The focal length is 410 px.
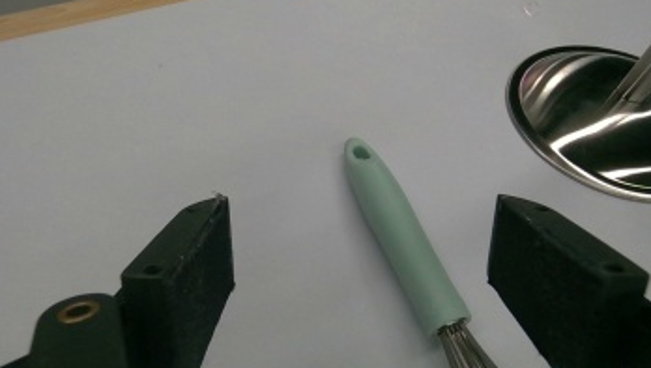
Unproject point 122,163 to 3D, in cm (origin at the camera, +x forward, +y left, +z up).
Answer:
(25.8, 13.0, 1.3)

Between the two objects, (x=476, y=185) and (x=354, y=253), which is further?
(x=476, y=185)

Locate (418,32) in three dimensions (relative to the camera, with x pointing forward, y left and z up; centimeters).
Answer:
(34.0, -7.6, 12.5)

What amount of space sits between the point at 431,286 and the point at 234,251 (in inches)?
4.18

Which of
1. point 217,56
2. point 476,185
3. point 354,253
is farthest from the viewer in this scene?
point 217,56

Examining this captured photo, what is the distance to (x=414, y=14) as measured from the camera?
0.355 meters

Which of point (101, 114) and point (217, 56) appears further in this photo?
point (217, 56)

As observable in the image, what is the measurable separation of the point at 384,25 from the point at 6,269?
31.4 centimetres

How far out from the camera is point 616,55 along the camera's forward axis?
0.319 metres

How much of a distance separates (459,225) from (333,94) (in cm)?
12.9

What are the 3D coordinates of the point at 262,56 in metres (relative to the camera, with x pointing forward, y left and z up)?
(0.320, 0.049, 0.099)

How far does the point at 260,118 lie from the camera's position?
11.08 inches

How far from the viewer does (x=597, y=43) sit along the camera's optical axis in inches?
13.16

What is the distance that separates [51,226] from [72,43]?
17.4 cm

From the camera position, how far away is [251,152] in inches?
10.39

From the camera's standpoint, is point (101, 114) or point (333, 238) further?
point (101, 114)

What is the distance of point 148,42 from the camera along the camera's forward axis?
0.328 m

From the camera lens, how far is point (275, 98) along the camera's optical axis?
0.293 meters

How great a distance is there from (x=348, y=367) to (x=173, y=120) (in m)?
0.197

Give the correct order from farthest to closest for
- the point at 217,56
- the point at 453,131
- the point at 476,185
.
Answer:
the point at 217,56
the point at 453,131
the point at 476,185

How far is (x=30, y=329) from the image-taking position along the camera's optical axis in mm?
197

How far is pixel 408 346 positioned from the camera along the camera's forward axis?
0.195m

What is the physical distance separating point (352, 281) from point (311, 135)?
105 millimetres
